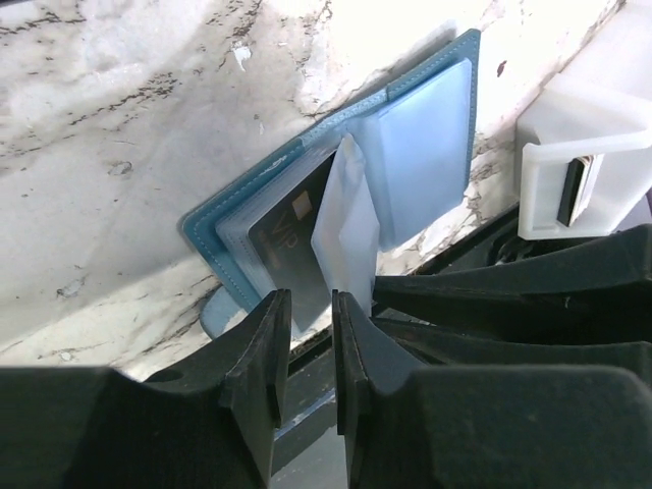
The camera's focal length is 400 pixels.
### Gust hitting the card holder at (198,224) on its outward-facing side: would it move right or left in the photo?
right

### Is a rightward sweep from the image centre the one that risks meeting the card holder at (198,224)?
no

